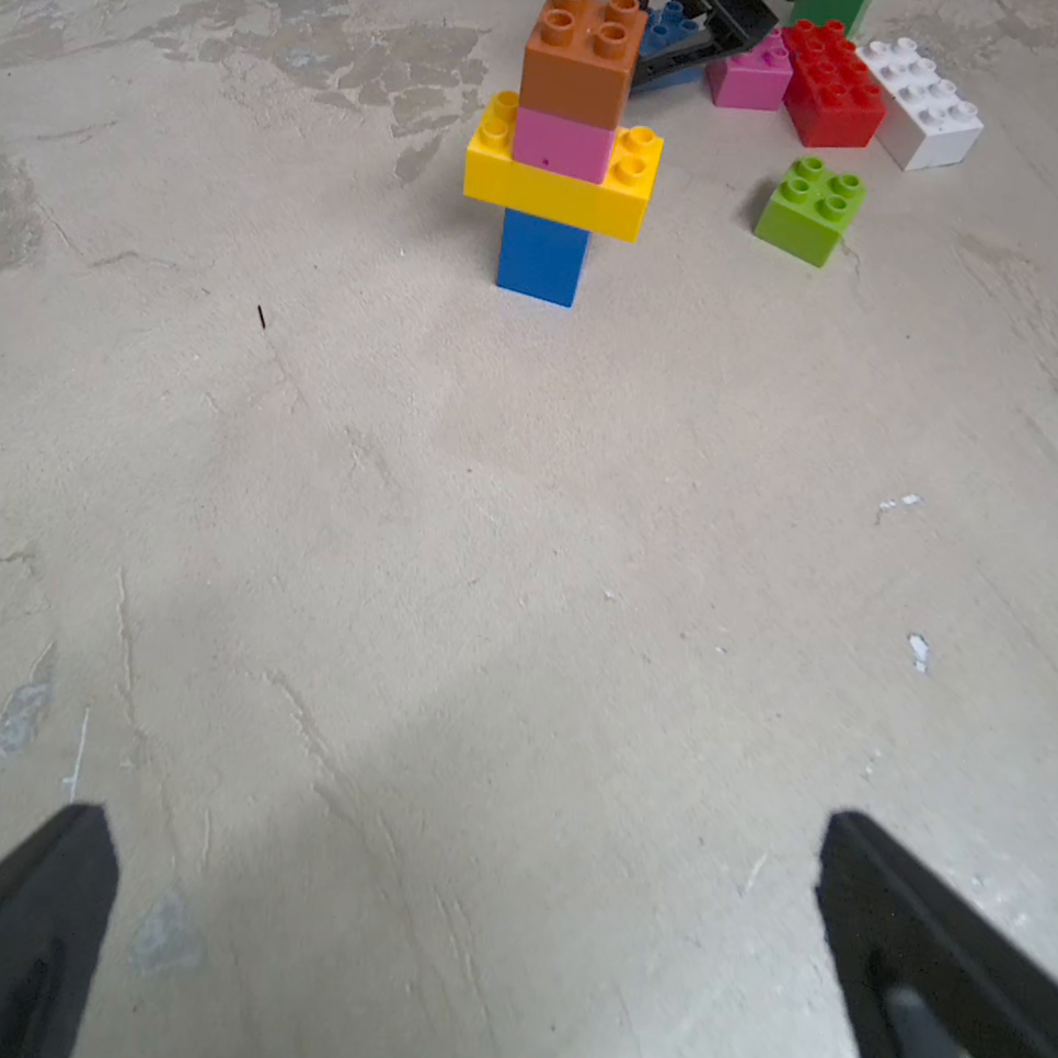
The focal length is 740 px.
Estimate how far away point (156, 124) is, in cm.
32.9
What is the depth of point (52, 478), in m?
0.238
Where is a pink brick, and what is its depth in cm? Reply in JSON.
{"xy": [752, 77], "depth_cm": 34.6}
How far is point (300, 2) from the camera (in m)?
0.383
